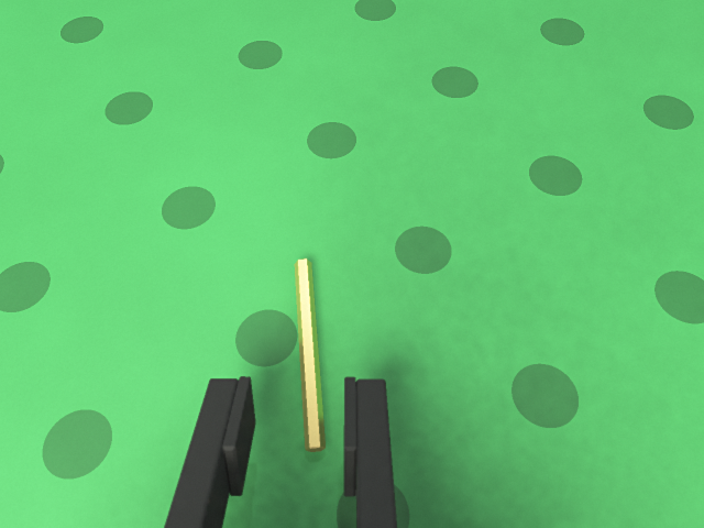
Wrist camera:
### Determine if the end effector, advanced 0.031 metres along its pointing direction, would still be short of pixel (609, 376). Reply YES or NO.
NO

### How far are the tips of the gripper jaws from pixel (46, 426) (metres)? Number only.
0.06

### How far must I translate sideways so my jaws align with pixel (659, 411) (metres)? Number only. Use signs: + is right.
0.08

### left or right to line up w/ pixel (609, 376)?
right

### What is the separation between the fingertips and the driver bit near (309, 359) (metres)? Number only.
0.02

